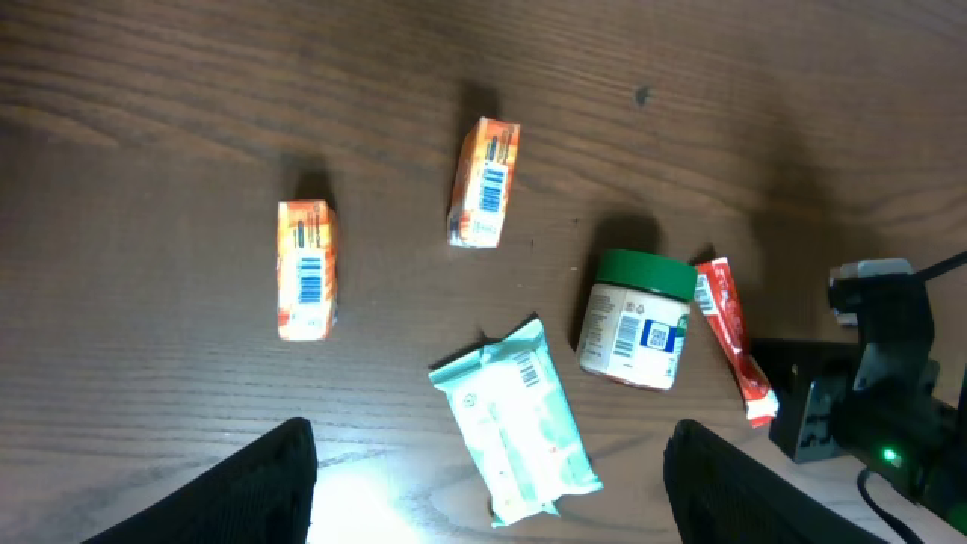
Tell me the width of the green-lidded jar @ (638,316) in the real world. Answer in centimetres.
6.4

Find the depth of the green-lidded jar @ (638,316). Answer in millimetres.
307

